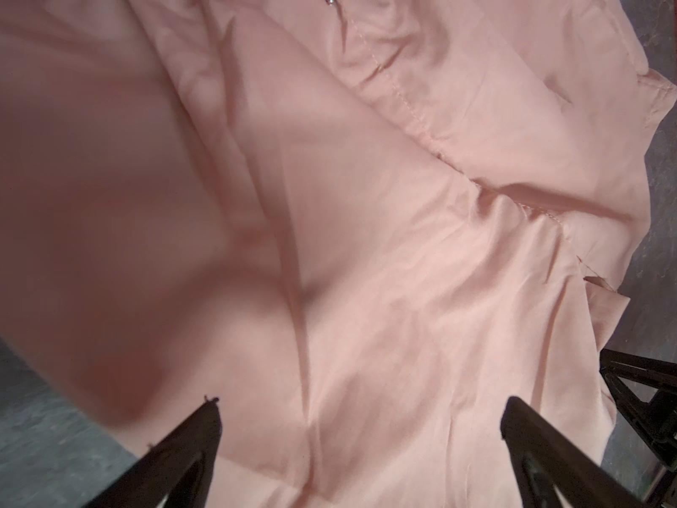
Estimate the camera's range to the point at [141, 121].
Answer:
Estimated at 132 mm.
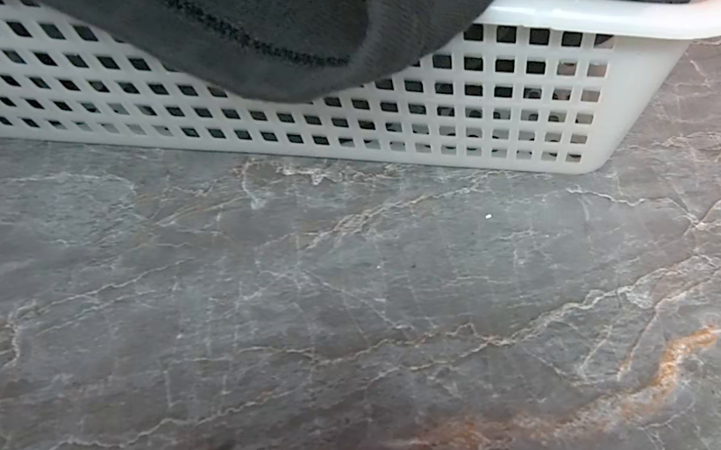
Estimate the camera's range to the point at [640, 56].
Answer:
Estimated at 171 mm.
